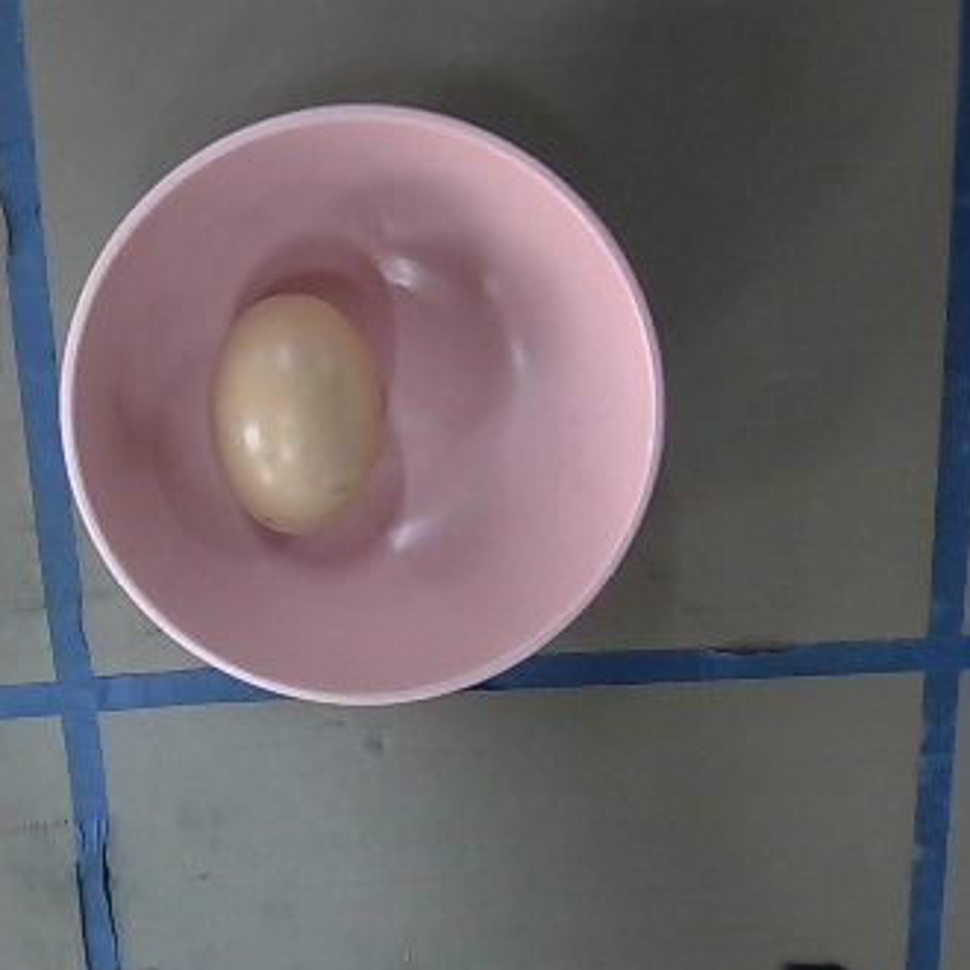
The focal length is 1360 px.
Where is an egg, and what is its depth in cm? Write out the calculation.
Pixel: (298, 404)
Endpoints: (295, 295), (295, 533)
Size in the image = 533 - 295 = 238 px
Physical size ~ 5.8 cm
Depth = focal length * physical size / size in the image = 1360 * 5.8 / 238 = 33.1 cm
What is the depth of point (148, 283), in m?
0.311
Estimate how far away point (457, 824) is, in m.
0.388
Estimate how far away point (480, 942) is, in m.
0.398
